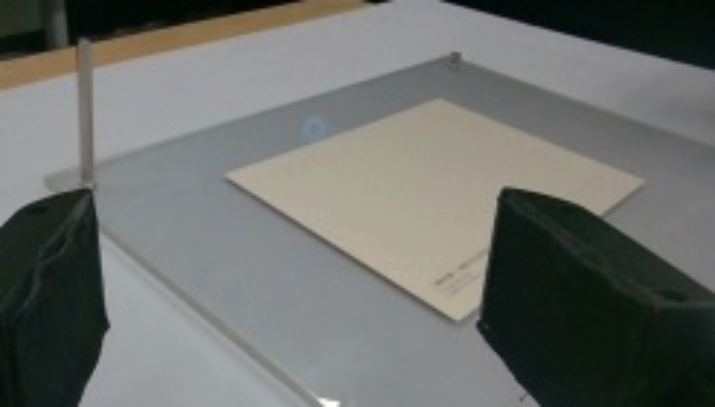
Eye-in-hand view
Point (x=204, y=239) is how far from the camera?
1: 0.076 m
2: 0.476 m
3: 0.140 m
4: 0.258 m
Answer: 4
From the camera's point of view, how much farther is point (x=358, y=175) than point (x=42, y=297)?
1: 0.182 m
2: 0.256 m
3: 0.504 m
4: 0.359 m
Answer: 2
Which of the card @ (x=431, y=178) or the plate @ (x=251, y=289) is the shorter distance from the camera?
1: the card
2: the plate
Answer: 2
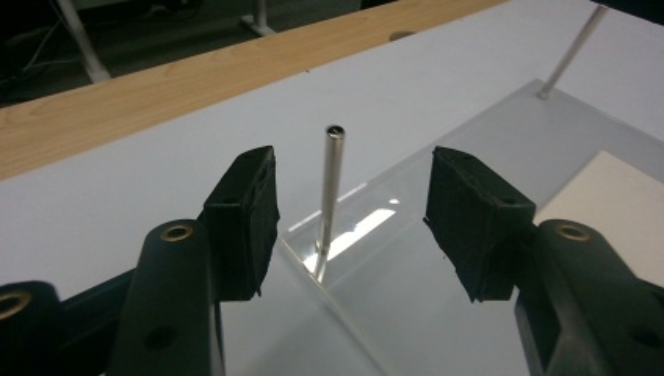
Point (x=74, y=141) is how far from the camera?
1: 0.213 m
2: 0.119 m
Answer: 1
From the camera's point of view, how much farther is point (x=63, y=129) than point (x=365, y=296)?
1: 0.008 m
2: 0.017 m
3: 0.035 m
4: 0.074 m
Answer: 4
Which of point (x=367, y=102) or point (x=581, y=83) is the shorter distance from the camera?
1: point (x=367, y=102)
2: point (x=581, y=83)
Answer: 1
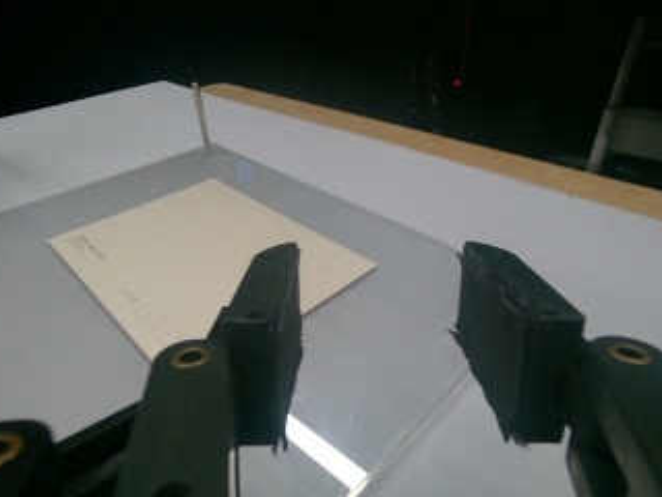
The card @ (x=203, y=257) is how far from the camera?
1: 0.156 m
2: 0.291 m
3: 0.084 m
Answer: 2
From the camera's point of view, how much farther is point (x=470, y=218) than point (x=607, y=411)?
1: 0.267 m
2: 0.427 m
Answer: 1
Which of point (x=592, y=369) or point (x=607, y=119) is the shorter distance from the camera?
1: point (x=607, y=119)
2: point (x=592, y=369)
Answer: 2
